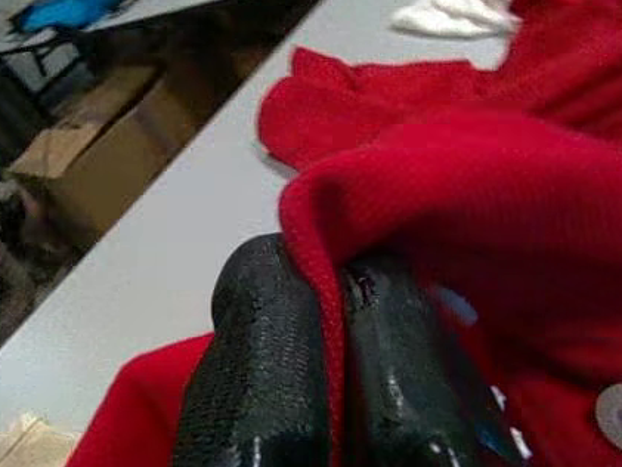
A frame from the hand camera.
the spot at pixel (460, 315) observed depth (millimetres): 97
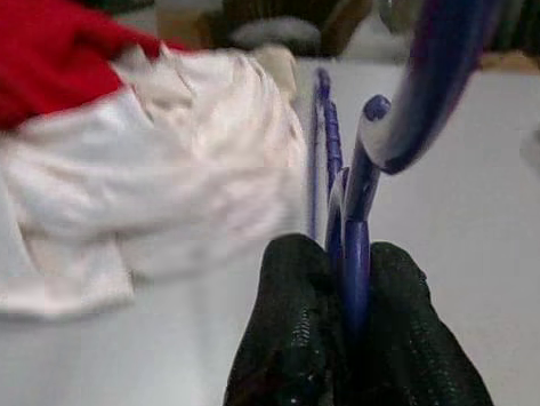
the spot at pixel (22, 9) observed depth (millimetres): 347
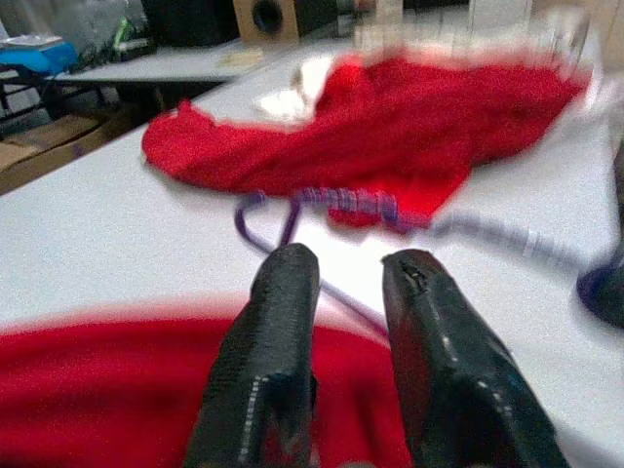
the spot at pixel (178, 167) observed depth (millimetres): 456
